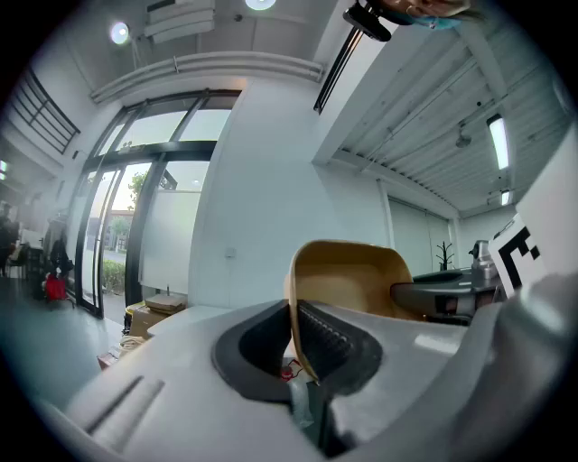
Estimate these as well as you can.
### If I'm looking through this camera, how far away is the spot at pixel (219, 218), in meters? Just the number.
1.17

### Need depth of the spot at pixel (386, 139) from the camera. Report lengths in meters. Just the number.
1.26

### How far does the camera sit from the spot at pixel (405, 244), in meters? Just the number.
1.93

### Find the distance between the spot at pixel (310, 233) and the camera. Report lengths in meters. Just the number.
1.36

### What's the distance between the spot at pixel (405, 244) and the spot at pixel (310, 233), in meters? Just the number.
1.88

### Q: distance between the spot at pixel (175, 169) and the spot at pixel (267, 274), in meters? Just the number.
1.95

### what depth is the spot at pixel (267, 274) at
Report lengths in meters. Just the number.
1.18

### Length of the straight line joining the spot at pixel (219, 218) and the spot at pixel (212, 345), in meters? Just the number.
1.30

